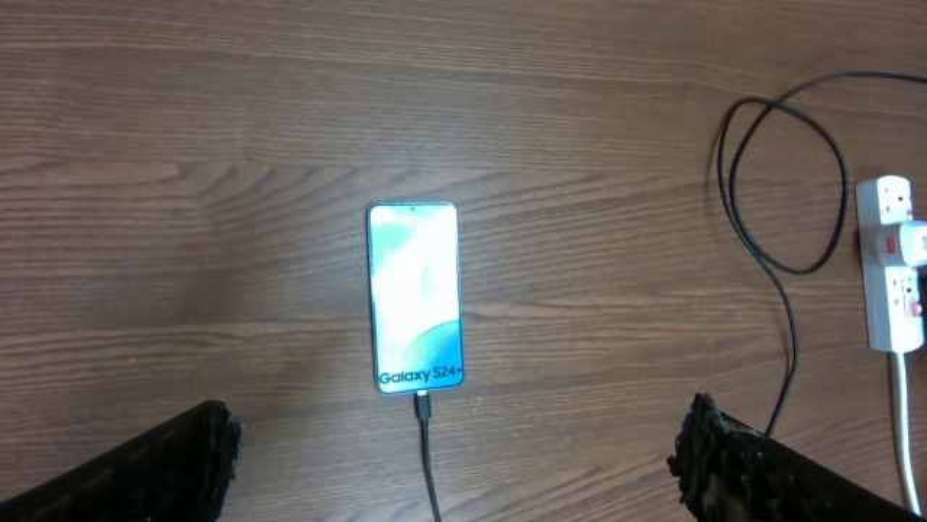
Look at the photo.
[request] With the phone as reference, choose right or left: where is the socket in the image?
(A) left (B) right
[reply] (B) right
[request] Based on the image, is the phone less than 5 cm across?
(A) Yes (B) No
[reply] (B) No
